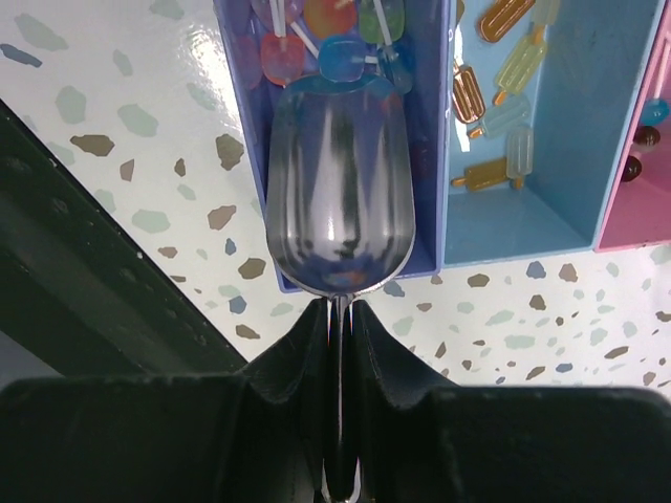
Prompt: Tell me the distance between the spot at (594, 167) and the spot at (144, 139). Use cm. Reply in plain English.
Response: Best guess: 21.6 cm.

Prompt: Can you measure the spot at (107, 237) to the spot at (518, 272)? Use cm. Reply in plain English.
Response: I'd say 26.8 cm.

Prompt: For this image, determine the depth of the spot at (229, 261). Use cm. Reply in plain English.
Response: Depth: 26.1 cm.

